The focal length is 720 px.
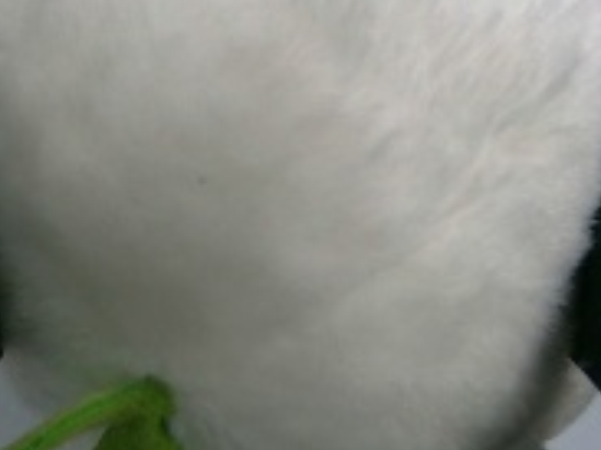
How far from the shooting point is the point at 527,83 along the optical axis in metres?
0.10

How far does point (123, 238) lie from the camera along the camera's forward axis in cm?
9.4

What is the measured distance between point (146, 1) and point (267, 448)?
0.214 ft

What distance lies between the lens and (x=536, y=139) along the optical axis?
3.83 inches

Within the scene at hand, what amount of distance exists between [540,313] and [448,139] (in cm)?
2.4

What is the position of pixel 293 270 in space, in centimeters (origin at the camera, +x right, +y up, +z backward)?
(-0.1, -0.6, -9.4)

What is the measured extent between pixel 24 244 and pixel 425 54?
5.6 centimetres

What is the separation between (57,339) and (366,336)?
41 millimetres

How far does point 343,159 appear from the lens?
9.0 centimetres

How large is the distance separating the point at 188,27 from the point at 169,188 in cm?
2.0

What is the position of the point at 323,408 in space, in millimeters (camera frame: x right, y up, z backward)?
(3, -25, -102)

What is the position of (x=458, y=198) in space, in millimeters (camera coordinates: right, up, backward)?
(20, 4, -96)

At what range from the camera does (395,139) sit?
9.1cm

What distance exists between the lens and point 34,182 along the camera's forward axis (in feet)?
0.30

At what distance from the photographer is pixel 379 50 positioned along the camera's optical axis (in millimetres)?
89

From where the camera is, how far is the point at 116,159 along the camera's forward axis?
8.9 centimetres

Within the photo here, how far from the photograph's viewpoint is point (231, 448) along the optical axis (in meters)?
0.11

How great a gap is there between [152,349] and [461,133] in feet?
0.16
